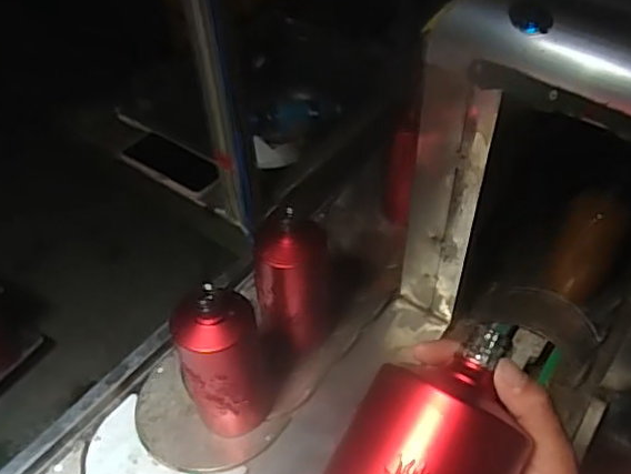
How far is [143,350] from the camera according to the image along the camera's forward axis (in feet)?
2.757

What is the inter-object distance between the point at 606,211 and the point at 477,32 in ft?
1.184

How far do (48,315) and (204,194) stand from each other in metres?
0.829

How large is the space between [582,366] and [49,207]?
1.525 meters

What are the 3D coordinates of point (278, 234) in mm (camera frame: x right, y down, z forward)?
(-38, -1, 731)

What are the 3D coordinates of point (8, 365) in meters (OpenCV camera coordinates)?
(-0.680, 0.297, 1.564)

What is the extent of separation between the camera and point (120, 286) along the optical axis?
1.830 m

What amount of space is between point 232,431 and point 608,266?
0.551m

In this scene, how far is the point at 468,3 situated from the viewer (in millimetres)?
583

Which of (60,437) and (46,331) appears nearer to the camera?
(60,437)

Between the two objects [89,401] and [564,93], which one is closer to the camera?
[564,93]

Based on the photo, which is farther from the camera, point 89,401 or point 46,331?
point 46,331

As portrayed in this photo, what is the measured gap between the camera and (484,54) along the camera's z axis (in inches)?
23.04

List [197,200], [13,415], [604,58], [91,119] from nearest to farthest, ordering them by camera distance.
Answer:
[604,58] < [197,200] < [13,415] < [91,119]

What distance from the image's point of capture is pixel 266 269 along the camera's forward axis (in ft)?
2.448

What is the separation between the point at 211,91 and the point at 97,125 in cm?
103.1

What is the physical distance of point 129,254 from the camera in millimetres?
1945

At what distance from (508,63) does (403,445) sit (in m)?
0.411

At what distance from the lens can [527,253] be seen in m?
0.863

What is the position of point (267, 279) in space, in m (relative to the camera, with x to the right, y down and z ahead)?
(-0.053, 0.050, 0.755)

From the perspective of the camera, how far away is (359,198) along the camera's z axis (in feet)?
3.345

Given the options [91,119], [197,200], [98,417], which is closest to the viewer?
[98,417]

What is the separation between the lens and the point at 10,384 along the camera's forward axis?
5.169 ft
